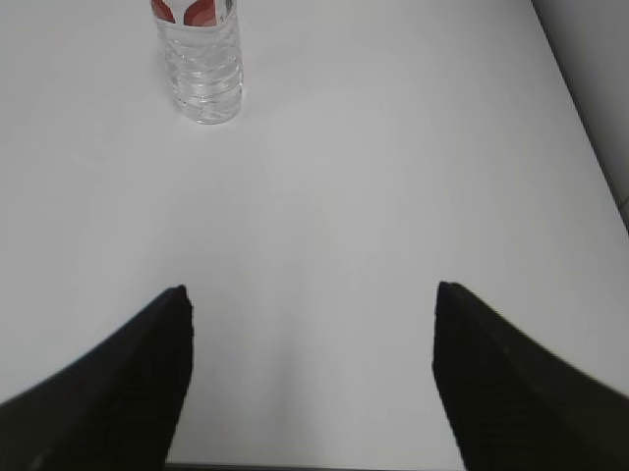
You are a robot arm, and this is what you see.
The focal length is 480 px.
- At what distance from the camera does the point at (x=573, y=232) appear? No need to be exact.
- about 41 centimetres
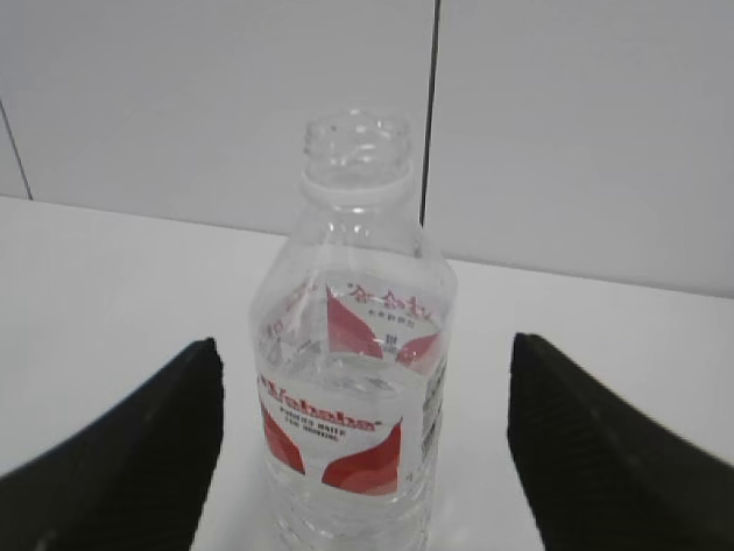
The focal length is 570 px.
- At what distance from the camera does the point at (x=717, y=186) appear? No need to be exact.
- about 41 centimetres
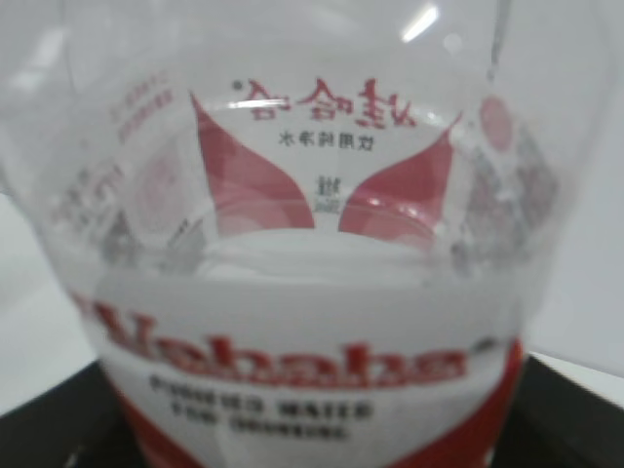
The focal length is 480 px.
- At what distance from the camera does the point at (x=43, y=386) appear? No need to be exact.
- about 33 centimetres
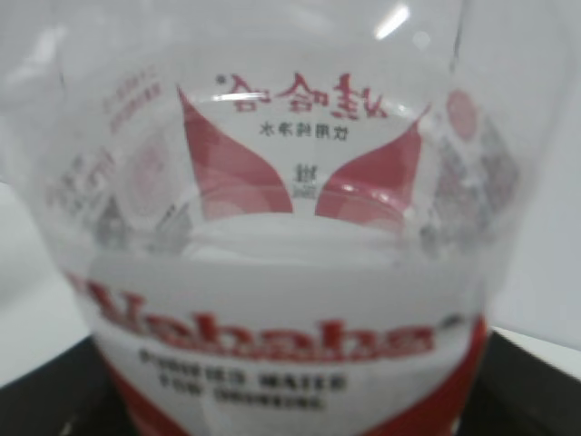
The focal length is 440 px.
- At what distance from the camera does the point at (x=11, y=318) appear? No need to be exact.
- about 37 centimetres
